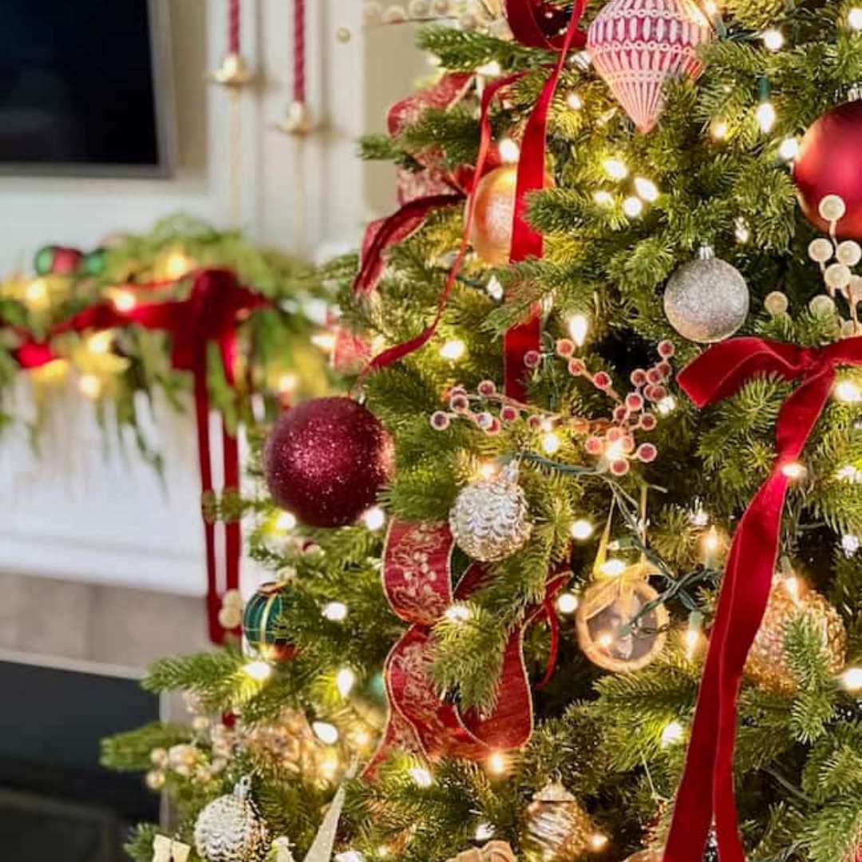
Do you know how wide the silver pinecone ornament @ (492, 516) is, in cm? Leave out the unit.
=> 6
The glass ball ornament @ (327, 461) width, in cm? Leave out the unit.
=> 11
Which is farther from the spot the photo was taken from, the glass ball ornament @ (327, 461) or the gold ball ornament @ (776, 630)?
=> glass ball ornament
